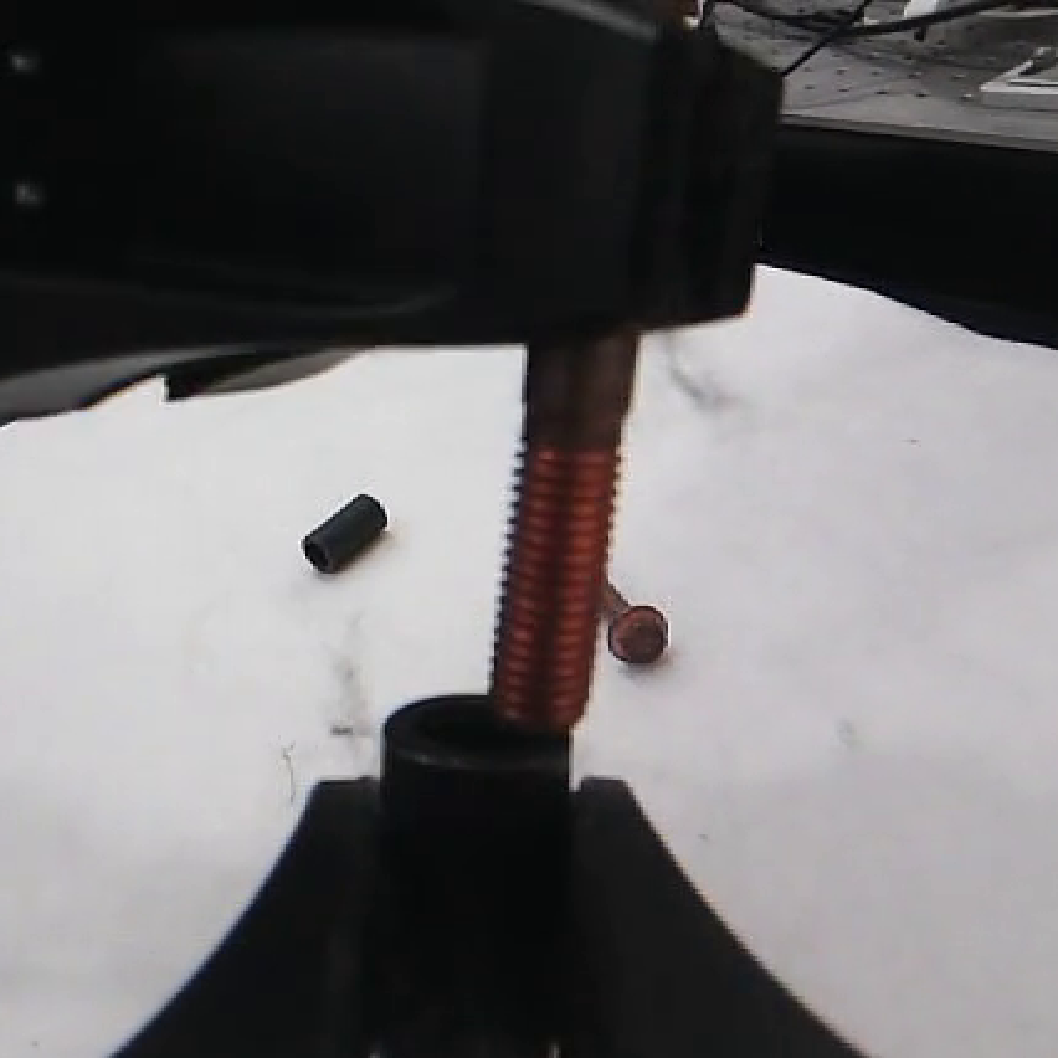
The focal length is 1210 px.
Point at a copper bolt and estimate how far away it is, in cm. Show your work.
Pixel: (562, 545)
Edge pixels: (534, 727), (585, 343)
Size in the image = sqrt((585 - 534)^2 + (727 - 343)^2) = 387 px
Actual size: about 3.5 cm
Distance = focal length * actual size / size in the image = 1210 * 3.5 / 387 = 10.9 cm
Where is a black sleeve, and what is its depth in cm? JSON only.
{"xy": [470, 932], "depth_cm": 10.5}
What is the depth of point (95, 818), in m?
0.394
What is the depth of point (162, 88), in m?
0.107
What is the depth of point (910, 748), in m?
0.340
